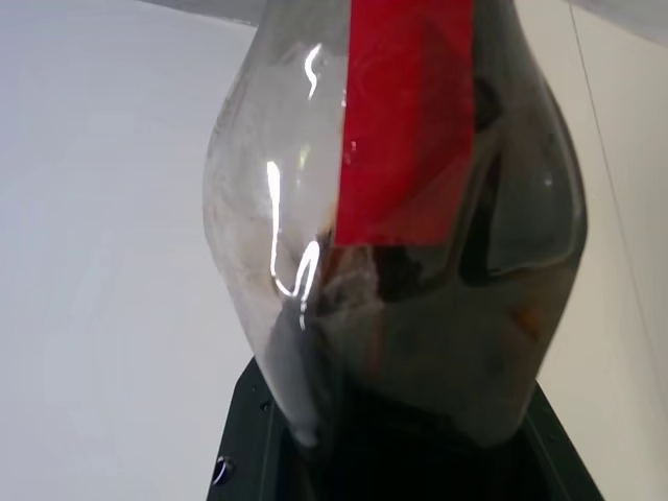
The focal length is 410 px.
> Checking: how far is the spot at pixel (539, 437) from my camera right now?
0.066 m.
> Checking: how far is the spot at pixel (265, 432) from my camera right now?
0.062 m.
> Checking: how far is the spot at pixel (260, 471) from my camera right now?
0.059 m.
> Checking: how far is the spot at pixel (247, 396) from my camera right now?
0.069 m.
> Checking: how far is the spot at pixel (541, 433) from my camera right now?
0.067 m.
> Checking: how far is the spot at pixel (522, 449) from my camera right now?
0.066 m.
